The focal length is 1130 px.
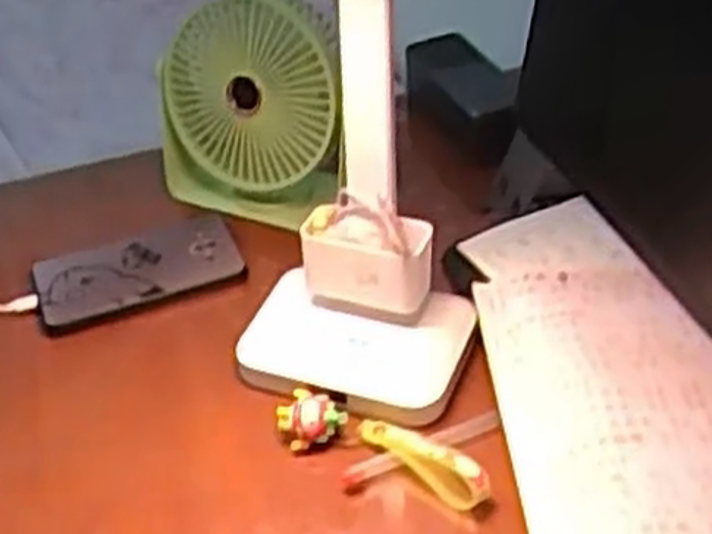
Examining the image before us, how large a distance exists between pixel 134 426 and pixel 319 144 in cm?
23.9

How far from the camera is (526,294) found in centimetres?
74.0

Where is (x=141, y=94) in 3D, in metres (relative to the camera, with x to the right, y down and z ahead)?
(-0.297, -0.239, 1.549)

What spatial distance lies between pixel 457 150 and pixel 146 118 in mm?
753

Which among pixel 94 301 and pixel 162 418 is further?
pixel 94 301

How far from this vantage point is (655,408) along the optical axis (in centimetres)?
64.9

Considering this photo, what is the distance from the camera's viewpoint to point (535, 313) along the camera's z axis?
729 mm

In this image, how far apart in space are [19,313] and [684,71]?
509mm

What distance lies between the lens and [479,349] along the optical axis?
2.437 feet

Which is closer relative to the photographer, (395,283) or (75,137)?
(395,283)

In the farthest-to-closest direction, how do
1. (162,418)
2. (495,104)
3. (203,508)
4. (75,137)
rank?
(75,137), (495,104), (162,418), (203,508)

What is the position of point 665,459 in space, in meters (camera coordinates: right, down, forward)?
(0.165, 0.103, 0.623)

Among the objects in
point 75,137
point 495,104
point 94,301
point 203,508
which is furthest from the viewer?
point 75,137

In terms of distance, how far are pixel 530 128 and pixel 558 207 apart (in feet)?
0.282

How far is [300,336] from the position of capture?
2.455 feet

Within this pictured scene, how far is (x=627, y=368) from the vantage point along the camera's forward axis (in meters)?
0.673

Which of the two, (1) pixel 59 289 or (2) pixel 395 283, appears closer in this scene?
(2) pixel 395 283

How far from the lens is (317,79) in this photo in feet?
2.571

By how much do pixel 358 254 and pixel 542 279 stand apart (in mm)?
125

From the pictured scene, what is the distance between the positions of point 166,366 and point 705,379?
1.131ft

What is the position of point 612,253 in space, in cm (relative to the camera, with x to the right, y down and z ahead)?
(16.7, -0.9, 75.5)

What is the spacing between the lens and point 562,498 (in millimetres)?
620

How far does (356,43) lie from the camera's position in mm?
601
